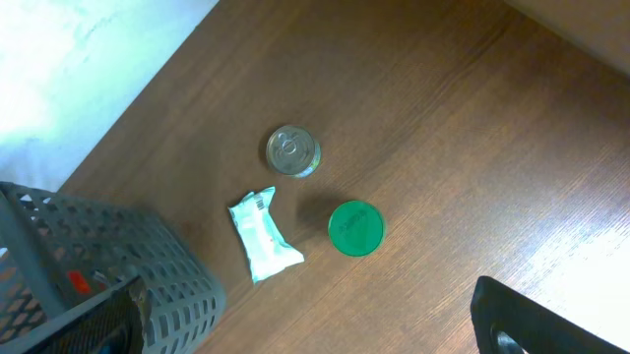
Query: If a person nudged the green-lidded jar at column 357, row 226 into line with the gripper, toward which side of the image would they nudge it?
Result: left
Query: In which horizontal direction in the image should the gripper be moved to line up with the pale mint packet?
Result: left
